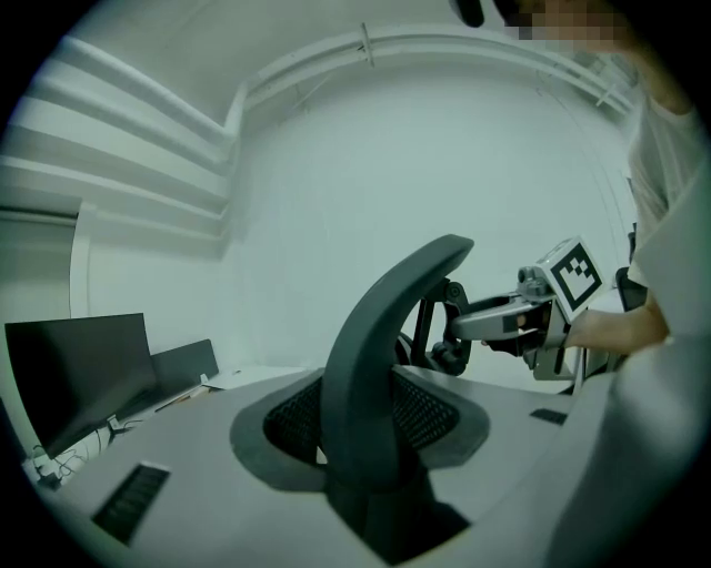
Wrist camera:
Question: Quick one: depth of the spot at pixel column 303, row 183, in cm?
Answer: Around 103 cm

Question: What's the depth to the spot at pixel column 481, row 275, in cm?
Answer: Around 79 cm

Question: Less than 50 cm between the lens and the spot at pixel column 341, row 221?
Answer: No

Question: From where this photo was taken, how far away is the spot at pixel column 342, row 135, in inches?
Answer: Around 38 in

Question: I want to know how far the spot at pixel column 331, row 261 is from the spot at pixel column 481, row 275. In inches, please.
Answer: Around 34 in

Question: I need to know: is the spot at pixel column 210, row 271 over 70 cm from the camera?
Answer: Yes

